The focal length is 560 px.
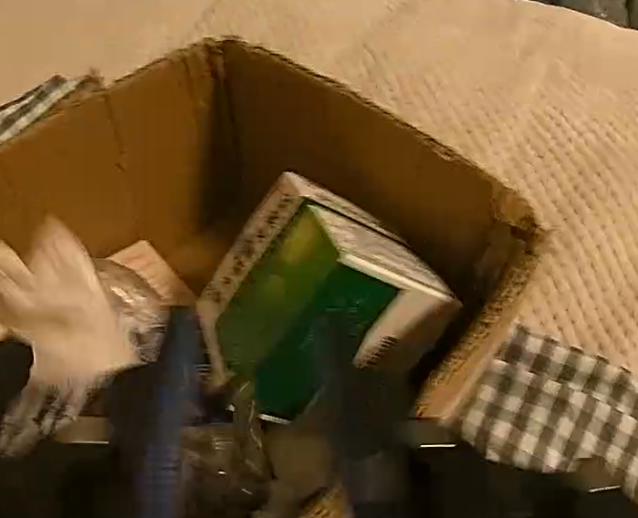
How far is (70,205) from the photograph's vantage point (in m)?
0.29

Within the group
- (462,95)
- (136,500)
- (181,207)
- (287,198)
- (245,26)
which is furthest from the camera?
(245,26)

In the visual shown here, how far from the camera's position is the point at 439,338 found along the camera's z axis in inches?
9.82

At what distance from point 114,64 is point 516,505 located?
1.784ft

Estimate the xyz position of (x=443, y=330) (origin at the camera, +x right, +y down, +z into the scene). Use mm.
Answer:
(56, 33, 247)

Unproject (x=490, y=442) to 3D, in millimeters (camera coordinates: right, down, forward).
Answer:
(101, 109, 308)

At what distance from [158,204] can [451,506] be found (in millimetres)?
303

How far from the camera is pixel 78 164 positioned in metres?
0.28

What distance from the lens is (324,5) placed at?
0.53 m

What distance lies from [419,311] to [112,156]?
0.618ft

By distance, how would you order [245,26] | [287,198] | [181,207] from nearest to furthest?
[287,198] < [181,207] < [245,26]

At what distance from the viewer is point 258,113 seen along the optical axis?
0.32m

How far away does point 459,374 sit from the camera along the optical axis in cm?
18.7

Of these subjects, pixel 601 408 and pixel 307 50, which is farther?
pixel 307 50

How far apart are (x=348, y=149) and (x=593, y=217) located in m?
0.20

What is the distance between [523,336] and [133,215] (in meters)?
0.25

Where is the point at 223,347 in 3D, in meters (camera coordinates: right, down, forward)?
(-0.045, 0.043, 0.264)

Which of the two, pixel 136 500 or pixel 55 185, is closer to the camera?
pixel 136 500

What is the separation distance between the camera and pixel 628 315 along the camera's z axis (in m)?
0.33

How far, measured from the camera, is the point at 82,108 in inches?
10.53

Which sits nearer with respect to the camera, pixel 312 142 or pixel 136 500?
pixel 136 500

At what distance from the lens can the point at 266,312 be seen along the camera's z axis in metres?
0.24

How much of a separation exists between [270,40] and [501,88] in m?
0.22
